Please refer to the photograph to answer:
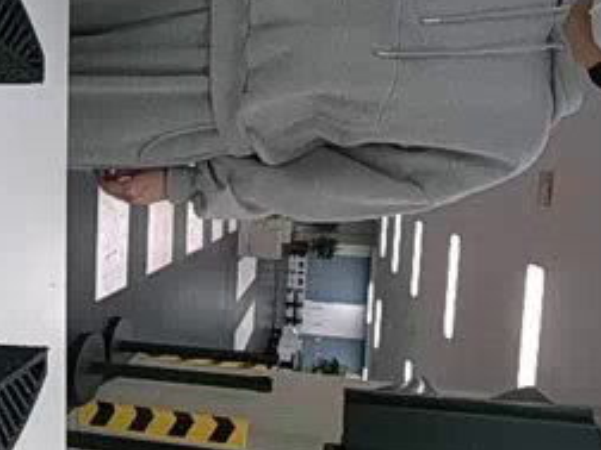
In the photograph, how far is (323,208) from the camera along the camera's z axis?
0.808m

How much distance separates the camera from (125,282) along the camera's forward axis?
9.234 ft

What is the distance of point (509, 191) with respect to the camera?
4814 mm

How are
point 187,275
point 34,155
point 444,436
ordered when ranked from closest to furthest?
1. point 34,155
2. point 444,436
3. point 187,275

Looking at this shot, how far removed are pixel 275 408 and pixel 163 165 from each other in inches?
80.98

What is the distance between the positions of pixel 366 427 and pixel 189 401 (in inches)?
48.15

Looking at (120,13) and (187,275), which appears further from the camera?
(187,275)

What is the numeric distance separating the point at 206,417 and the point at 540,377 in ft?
8.768

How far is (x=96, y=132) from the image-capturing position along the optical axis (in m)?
0.723

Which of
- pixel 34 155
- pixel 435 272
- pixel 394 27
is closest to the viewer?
pixel 34 155

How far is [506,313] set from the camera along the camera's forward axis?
4.688 metres

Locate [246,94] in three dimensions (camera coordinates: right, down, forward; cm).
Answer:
(-7.3, -17.5, 68.4)

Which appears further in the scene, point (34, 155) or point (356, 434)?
point (356, 434)

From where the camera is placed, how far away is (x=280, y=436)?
2.364 metres

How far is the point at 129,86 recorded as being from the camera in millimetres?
687

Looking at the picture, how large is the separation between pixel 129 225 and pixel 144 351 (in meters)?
0.702

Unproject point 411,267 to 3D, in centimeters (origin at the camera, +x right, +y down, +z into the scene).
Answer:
(183.7, 72.2, 910.7)

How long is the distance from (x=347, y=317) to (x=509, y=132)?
14077mm

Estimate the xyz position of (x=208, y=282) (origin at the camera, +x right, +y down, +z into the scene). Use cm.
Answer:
(-90.8, 55.9, 502.1)

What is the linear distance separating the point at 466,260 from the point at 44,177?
581.1 cm

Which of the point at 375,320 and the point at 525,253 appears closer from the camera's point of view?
the point at 525,253

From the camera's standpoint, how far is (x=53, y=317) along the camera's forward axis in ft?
1.987

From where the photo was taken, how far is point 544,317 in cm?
394.1
